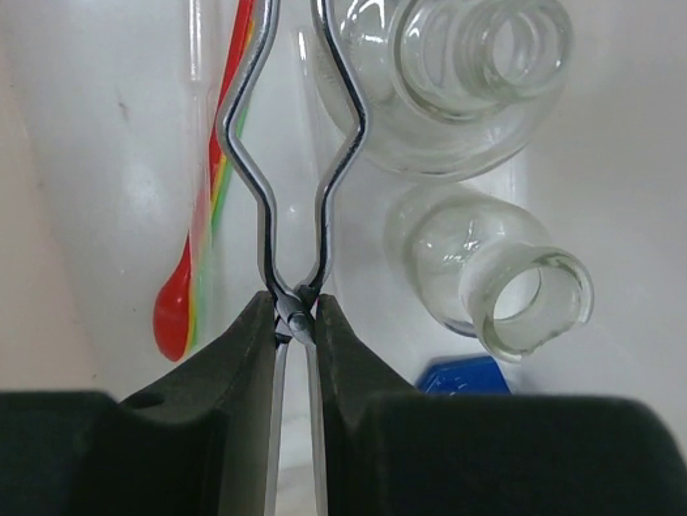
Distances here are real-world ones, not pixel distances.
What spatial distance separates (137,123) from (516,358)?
0.15 m

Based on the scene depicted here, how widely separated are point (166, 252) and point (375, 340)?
0.10 meters

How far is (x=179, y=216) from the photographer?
0.20m

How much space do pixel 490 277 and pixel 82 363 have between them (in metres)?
0.17

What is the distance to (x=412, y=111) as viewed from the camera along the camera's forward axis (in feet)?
0.46

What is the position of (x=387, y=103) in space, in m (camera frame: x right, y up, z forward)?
(0.012, 0.044, 0.144)

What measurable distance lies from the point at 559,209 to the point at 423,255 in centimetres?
8.7

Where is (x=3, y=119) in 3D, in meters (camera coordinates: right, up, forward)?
(-0.120, 0.049, 0.171)

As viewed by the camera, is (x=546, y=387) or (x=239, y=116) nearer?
(x=239, y=116)

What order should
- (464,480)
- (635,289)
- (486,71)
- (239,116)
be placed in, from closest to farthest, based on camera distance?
(464,480) < (486,71) < (239,116) < (635,289)

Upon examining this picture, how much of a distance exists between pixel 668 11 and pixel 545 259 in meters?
0.14

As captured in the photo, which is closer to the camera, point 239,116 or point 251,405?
point 251,405

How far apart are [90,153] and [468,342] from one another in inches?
7.00

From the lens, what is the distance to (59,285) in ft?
0.64

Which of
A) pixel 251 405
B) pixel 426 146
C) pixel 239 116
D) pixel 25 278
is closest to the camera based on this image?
pixel 251 405

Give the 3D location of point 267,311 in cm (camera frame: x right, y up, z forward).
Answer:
(-1.9, -1.3, 12.8)

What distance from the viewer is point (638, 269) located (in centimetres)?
24.7

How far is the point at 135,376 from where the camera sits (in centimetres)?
21.4

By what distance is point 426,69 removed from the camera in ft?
0.43

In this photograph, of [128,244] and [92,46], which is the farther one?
[128,244]

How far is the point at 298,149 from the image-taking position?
19.5 cm

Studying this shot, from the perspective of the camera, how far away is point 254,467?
0.09m

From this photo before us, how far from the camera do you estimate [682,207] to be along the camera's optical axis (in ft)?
0.79
